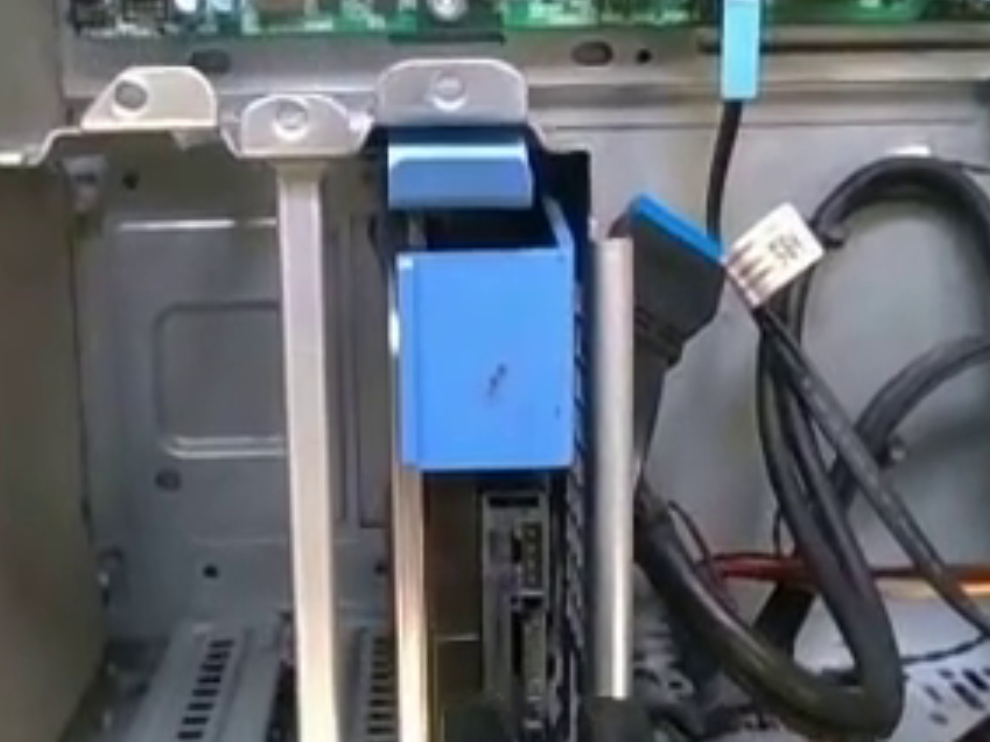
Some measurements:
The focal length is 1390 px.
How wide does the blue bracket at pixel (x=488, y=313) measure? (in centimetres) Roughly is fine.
2 cm.

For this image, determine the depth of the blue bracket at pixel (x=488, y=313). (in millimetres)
165 mm.

